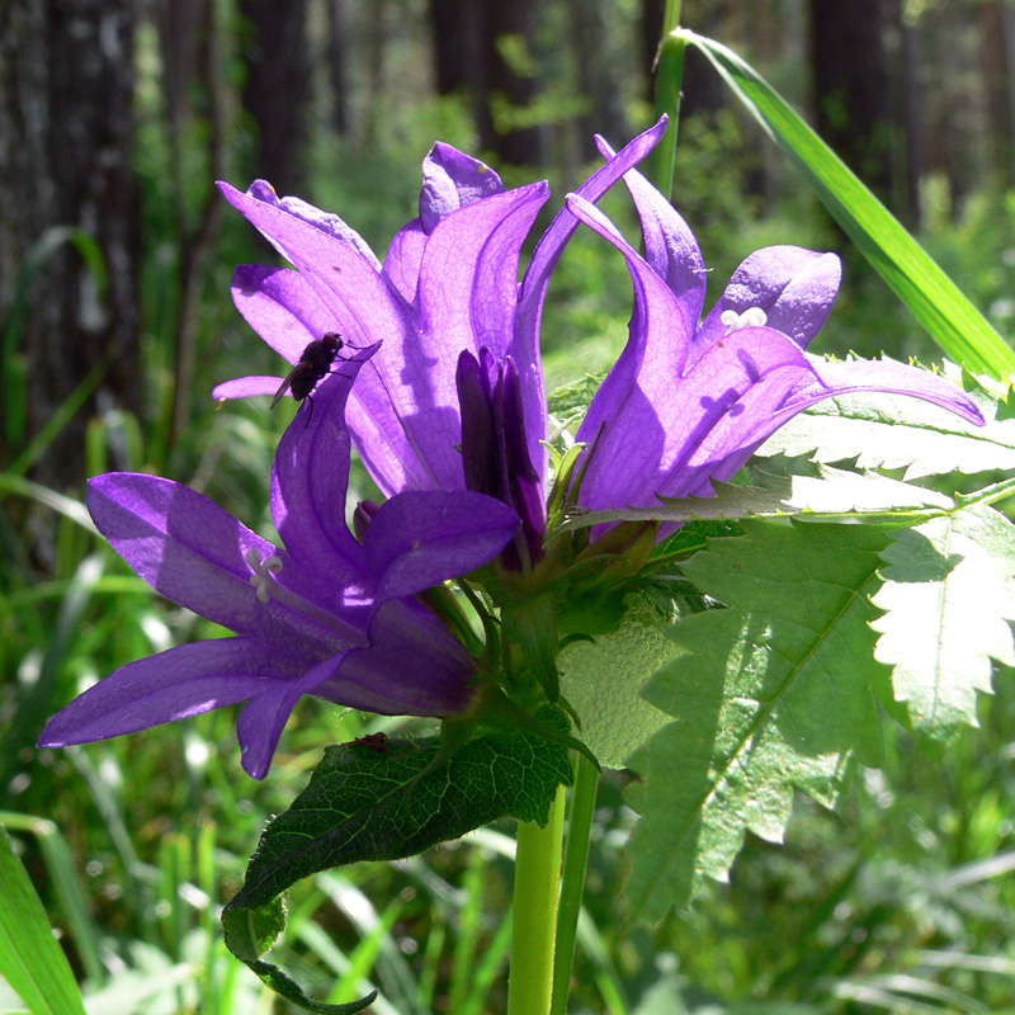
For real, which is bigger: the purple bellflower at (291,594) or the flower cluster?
flower cluster
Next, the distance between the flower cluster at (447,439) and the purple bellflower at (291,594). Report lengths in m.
0.016
